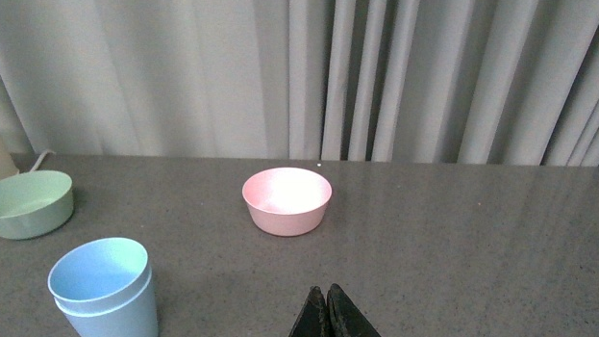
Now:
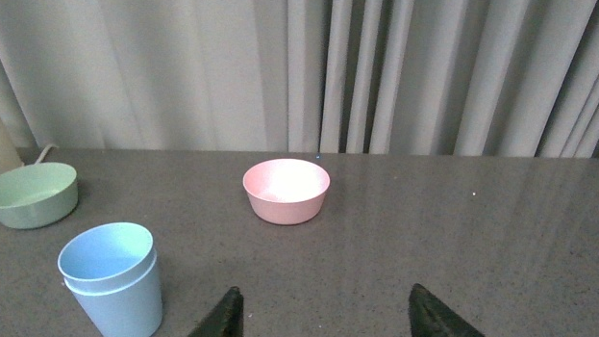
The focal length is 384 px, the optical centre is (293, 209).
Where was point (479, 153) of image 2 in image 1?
[484, 161]
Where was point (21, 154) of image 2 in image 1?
[17, 160]
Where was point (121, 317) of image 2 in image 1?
out of view
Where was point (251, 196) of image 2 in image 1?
[250, 207]
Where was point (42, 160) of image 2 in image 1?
[38, 167]
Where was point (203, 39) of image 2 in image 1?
[202, 45]
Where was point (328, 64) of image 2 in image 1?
[330, 71]
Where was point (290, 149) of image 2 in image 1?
[291, 156]
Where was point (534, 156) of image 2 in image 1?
[540, 164]
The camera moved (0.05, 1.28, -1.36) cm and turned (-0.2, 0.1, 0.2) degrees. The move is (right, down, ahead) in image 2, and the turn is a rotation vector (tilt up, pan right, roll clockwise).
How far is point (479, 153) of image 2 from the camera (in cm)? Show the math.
Match in image 1: (484, 161)
Lens distortion: small
With the camera's turn undone = (484, 161) rotated by (0.2, -0.1, -0.2) degrees = (483, 159)
Shift in y = 159 - 153 = 6 px, too small to triangulate
Depth ~ 70.8 cm
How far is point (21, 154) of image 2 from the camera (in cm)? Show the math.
Match in image 1: (17, 160)
Lens distortion: small
With the camera's turn undone = (17, 160) rotated by (0.2, -0.1, -0.2) degrees = (16, 160)
Shift in y = 160 - 154 = 6 px, too small to triangulate
Depth ~ 73.9 cm
